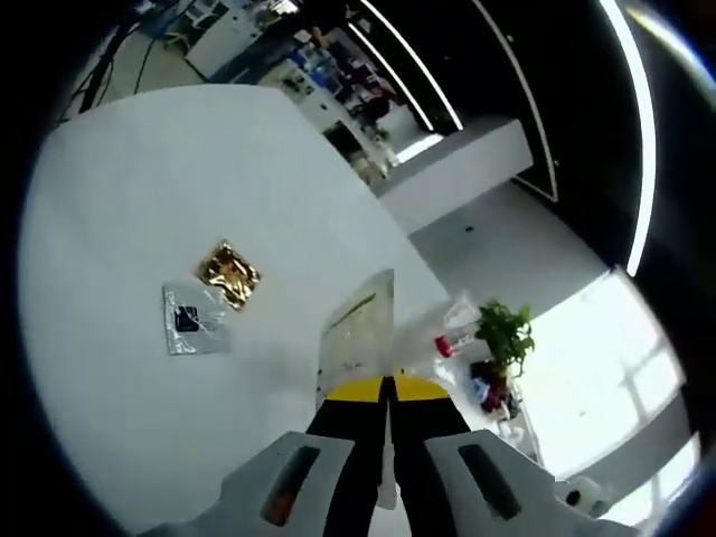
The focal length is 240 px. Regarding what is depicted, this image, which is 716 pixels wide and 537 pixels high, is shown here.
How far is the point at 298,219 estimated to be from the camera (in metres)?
0.387

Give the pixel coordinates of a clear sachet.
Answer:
(360, 330)

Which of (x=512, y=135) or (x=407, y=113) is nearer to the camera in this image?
(x=512, y=135)

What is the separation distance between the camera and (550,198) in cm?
251.9

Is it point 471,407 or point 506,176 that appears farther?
point 506,176

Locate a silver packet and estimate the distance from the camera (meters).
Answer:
[192,319], 0.154 meters

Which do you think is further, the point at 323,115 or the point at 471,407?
the point at 323,115

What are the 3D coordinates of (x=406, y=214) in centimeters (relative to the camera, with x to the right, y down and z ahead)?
(31.9, -74.8, 283.2)

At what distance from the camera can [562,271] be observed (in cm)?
211.8

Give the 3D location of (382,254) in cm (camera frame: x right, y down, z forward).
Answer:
(0.4, -6.2, 70.4)

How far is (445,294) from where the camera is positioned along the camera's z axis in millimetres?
1428

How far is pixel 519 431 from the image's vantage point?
1.198 meters

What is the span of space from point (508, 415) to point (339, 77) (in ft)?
16.729

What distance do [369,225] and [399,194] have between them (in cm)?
206.9

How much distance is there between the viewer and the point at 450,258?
310.5 centimetres

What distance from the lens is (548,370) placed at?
171.0 cm

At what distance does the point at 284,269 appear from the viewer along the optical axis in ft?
0.983

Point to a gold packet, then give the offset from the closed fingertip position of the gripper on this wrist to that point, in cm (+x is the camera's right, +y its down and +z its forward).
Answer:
(229, 274), offset (-15.6, -5.1, 8.9)

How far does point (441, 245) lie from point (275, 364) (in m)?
3.298

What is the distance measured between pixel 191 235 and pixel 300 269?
16.9cm
